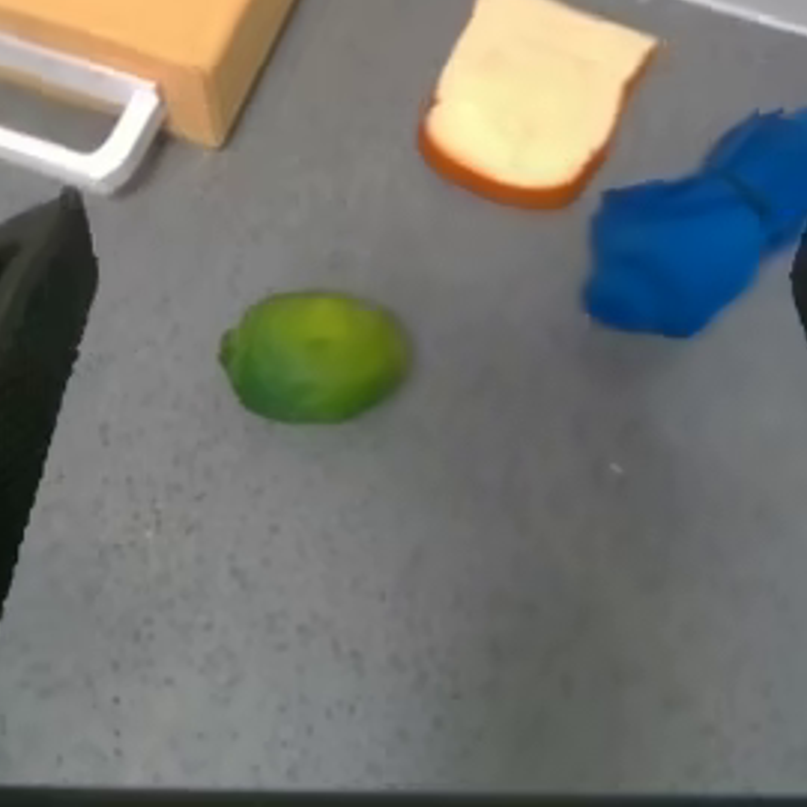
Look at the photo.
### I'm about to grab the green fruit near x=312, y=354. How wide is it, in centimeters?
Just about 5.8 centimeters.

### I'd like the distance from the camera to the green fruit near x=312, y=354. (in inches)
It's 17.1 inches away.

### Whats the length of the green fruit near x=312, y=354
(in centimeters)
I'd put the green fruit near x=312, y=354 at 8.7 centimeters.

